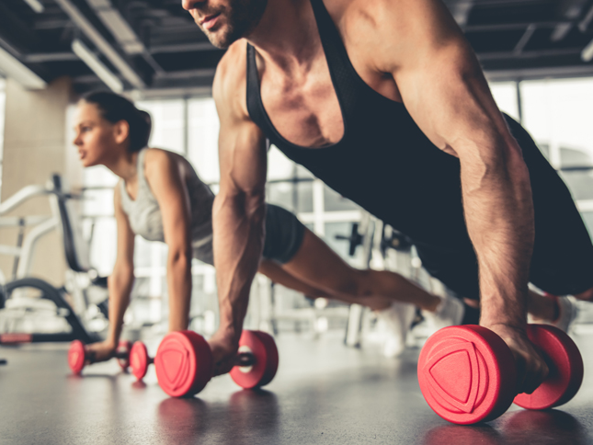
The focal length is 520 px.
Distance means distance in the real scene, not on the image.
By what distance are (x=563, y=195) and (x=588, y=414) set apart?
49 cm

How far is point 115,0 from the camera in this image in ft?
16.1

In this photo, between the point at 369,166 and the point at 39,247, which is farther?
the point at 39,247

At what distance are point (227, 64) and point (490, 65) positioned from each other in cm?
630

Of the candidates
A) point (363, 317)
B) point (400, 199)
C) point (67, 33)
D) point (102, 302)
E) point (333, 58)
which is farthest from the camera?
point (67, 33)

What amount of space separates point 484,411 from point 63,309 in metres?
3.24

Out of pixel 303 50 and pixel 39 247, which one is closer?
pixel 303 50

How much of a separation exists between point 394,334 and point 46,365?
4.86ft

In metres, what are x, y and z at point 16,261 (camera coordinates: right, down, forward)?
(-2.81, 0.39, 5.21)

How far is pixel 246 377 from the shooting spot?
1.24 meters

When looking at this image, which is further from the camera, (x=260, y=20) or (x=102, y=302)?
(x=102, y=302)

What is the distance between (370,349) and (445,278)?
156 cm

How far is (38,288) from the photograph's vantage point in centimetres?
341

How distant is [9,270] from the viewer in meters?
6.74

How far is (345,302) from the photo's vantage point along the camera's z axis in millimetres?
2122

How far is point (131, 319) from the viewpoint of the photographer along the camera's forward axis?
6.33 metres

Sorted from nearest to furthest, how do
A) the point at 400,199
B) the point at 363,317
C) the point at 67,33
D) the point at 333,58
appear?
the point at 333,58 < the point at 400,199 < the point at 363,317 < the point at 67,33

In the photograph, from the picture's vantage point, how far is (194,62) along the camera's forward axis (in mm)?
6833

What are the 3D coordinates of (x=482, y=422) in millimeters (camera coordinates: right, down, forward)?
(256, 276, 725)

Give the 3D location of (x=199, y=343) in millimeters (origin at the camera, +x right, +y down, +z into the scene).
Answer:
(-193, 240, 1036)

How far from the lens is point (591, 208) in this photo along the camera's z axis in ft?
21.4

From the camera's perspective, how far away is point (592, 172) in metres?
6.48

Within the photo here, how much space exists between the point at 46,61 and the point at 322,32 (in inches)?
276
